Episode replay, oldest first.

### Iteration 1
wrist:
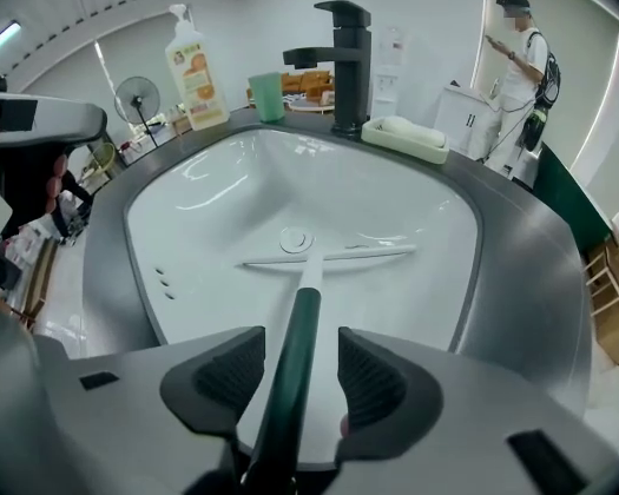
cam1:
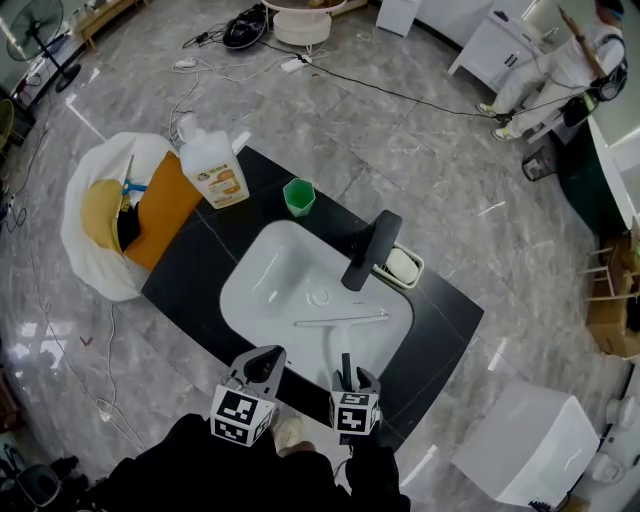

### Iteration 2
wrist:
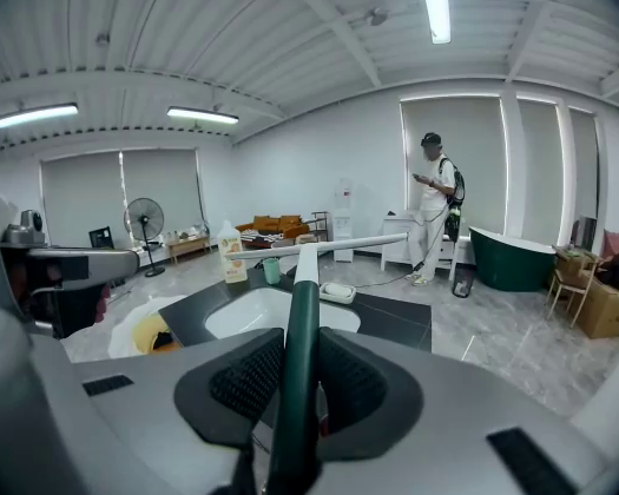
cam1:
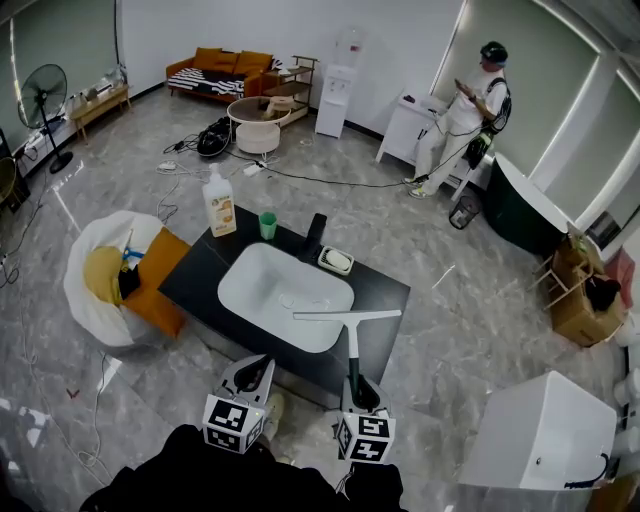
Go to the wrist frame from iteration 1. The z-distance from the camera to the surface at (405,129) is 0.209 m.
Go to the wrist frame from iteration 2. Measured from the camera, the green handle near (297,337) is 0.106 m away.
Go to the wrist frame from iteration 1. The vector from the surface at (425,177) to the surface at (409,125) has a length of 0.089 m.
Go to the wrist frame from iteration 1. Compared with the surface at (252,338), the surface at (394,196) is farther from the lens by 0.139 m.
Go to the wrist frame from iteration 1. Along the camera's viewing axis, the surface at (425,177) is 0.198 m out.
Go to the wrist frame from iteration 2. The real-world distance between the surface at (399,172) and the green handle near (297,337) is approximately 3.211 m.
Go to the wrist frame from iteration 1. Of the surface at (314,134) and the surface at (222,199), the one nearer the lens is the surface at (314,134).
